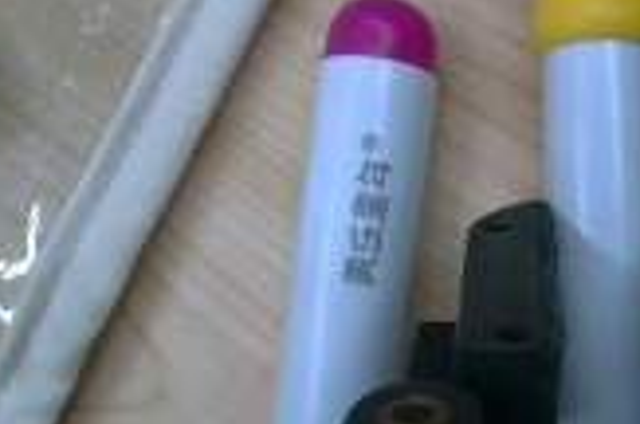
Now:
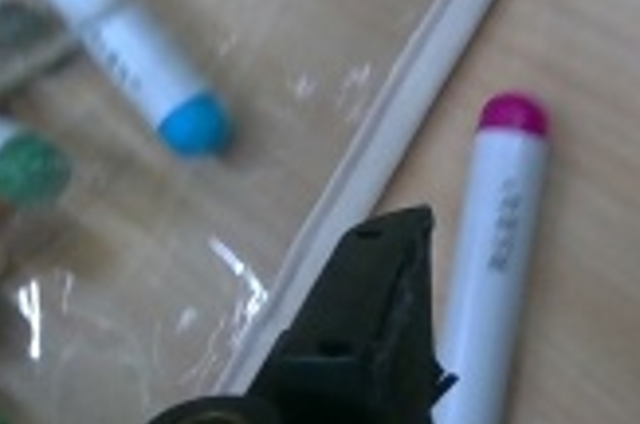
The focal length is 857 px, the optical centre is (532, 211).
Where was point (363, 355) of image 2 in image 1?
on the gripper
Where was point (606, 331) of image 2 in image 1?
hidden
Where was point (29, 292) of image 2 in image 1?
out of view
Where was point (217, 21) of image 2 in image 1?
out of view
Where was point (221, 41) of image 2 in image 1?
out of view
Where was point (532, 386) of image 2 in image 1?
out of view
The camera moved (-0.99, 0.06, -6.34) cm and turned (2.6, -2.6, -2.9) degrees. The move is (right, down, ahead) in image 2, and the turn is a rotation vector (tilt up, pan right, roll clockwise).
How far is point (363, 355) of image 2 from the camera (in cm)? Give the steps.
Match in image 1: it moves with the camera, so can't triangulate
Depth ≈ 7.2 cm
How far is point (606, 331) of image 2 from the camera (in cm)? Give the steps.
Match in image 1: hidden, so can't triangulate
Depth ≈ 17.5 cm
